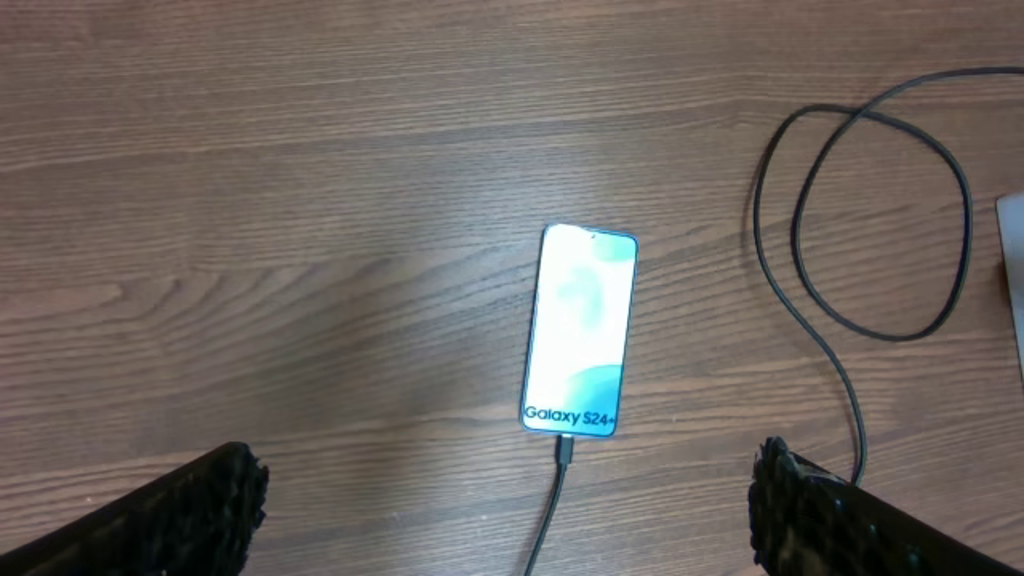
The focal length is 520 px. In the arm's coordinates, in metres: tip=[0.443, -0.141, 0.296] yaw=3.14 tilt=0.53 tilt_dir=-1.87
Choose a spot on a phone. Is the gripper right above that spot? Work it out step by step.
Phone: pixel (588, 256)
Spot straight below the gripper: (443, 352)
Offset right in the image ≈ 0.109 m
Offset up in the image ≈ 0.074 m
Image right, in the arm's axes = (cos(yaw), sin(yaw)) = (cos(3.14), sin(3.14)) = (-1.000, 0.002)
Image up, in the arm's axes = (-sin(yaw), cos(yaw)) = (-0.002, -1.000)
Move = offset right · image right + offset up · image up = 0.109 · (-1.000, 0.002) + 0.074 · (-0.002, -1.000) = (-0.109, -0.074) m
Target = tip + move = (0.443, -0.141) + (-0.109, -0.074) = (0.334, -0.215) m
Distance to move = √((-0.109)² + (-0.074)²) = 0.132 m
Lined up (within 0.02 m)? 0.132 ≥ 0.02, so no
